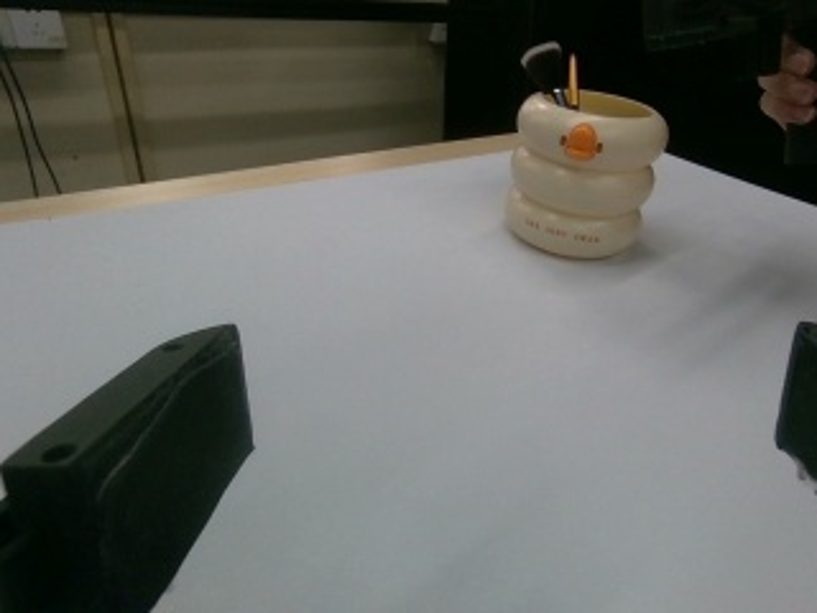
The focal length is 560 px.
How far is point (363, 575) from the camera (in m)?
0.18
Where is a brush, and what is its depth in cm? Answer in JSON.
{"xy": [542, 60], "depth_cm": 37.9}
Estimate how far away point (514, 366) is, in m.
0.28
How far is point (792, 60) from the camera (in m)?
0.33
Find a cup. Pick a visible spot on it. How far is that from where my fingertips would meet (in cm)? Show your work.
Where the fingertips would meet: at (504, 343), depth ≈ 11.4 cm
Cup: at (583, 159), depth ≈ 34.5 cm
Forward = object depth − fingertip depth = 34.5 − 11.4 = 23.1 cm
Right of the fingertips ≈ 6.9 cm
Down from the fingertips ≈ -10.0 cm
Total distance = √(forward² + right² + down²) = √(23.1² + 6.9² + (-10.0)²) = 26.1 cm
